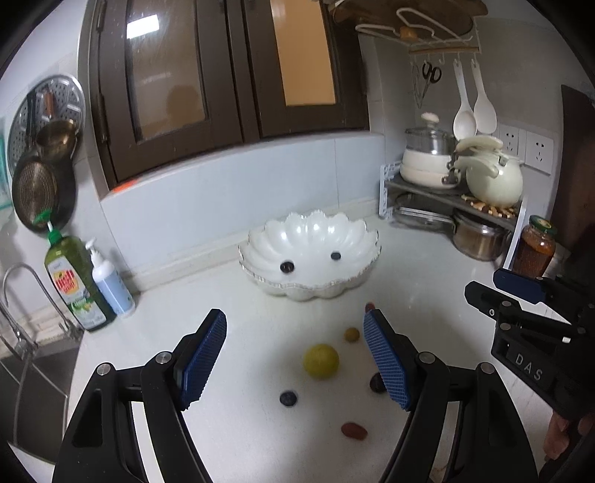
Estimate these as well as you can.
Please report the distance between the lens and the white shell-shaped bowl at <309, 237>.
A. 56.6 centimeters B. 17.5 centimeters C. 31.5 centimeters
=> A.
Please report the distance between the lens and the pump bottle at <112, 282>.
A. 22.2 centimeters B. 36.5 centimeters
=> B.
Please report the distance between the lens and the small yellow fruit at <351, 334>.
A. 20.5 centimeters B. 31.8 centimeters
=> B.
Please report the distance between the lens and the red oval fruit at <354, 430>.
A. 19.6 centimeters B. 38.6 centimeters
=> A.
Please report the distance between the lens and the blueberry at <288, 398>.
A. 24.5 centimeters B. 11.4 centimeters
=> A.
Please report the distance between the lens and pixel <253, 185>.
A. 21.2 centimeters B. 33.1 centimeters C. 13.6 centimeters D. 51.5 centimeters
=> D.
